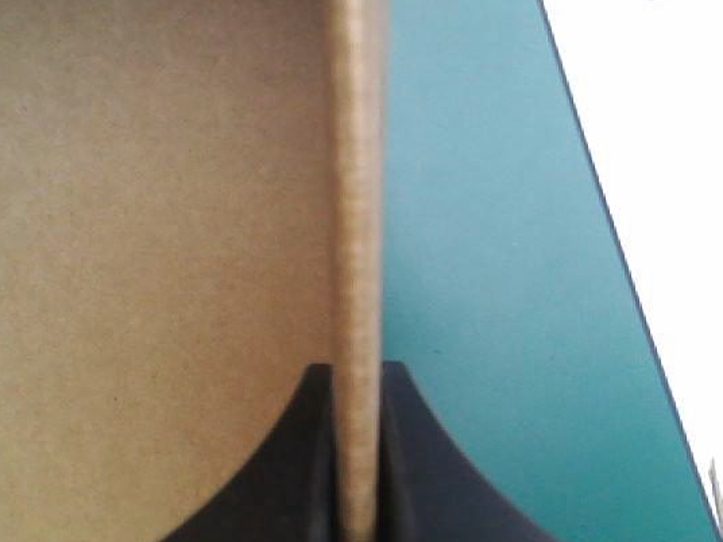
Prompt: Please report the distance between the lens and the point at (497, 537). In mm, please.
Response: roughly 71 mm

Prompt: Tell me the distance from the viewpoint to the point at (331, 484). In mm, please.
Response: roughly 85 mm

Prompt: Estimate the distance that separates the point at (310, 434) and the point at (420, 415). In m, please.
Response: roughly 0.017 m

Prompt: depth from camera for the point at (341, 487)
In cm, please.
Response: roughly 8.5 cm

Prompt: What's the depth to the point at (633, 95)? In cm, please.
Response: roughly 28.4 cm

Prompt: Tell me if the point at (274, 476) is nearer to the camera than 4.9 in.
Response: yep

